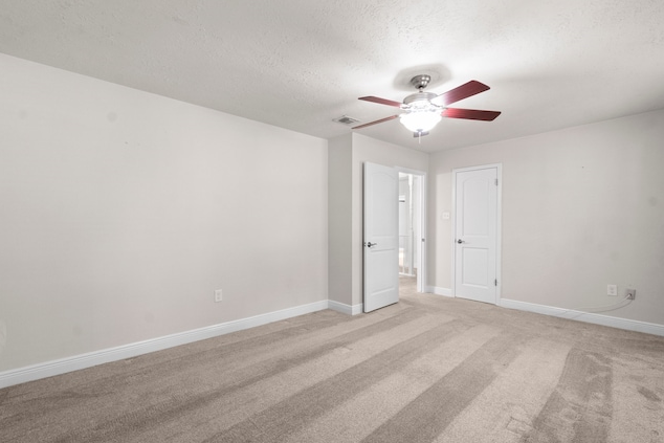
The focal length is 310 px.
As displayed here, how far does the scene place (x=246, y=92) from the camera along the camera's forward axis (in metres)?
2.91

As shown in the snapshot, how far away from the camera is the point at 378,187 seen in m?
4.50

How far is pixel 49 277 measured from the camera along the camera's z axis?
246cm

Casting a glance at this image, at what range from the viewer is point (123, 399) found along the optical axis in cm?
215

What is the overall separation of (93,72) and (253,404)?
2.90 metres

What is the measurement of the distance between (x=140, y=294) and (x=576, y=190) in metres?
5.17

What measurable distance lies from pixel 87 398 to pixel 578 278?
5.22 m

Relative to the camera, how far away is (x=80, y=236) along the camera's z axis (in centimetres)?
259

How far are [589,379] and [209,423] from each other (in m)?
2.84

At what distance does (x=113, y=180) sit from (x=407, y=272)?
6.22 m

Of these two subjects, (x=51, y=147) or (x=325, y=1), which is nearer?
(x=325, y=1)

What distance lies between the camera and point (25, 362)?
2365mm

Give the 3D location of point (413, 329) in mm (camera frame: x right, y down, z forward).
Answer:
(949, 1263, 3610)

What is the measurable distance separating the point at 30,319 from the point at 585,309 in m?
5.75

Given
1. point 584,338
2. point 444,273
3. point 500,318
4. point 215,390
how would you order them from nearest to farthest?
point 215,390 < point 584,338 < point 500,318 < point 444,273

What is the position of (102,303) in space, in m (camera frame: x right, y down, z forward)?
(-2.01, 0.71, 2.69)

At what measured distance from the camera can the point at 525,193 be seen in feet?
14.5

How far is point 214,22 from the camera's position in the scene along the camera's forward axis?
189 centimetres

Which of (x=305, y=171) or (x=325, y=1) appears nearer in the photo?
(x=325, y=1)

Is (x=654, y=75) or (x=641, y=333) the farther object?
(x=641, y=333)

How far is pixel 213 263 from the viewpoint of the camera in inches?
133

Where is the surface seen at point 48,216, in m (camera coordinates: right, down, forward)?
(-2.26, -0.04, 2.46)

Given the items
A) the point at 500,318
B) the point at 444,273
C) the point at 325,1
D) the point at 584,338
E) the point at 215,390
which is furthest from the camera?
the point at 444,273
